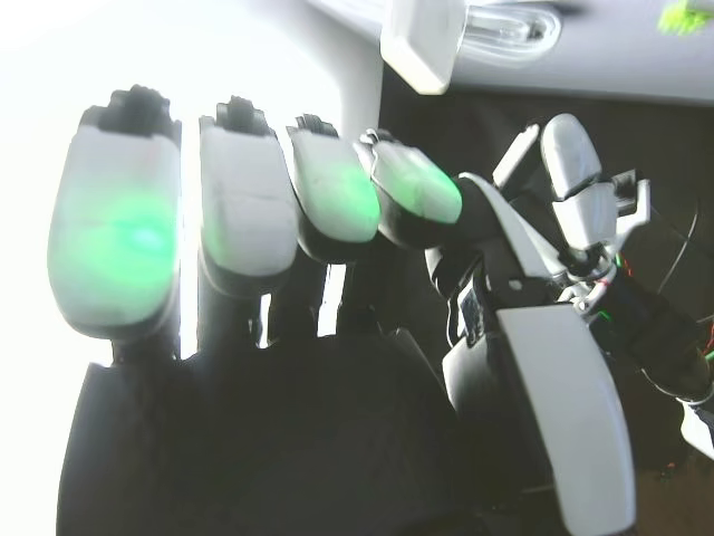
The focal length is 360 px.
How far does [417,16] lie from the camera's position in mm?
254

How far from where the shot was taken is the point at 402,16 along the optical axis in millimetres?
253

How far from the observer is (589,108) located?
2.370ft

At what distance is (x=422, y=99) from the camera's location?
0.827 metres

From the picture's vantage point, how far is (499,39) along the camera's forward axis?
0.390m

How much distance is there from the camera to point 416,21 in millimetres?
254

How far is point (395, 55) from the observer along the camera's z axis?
26.8 centimetres
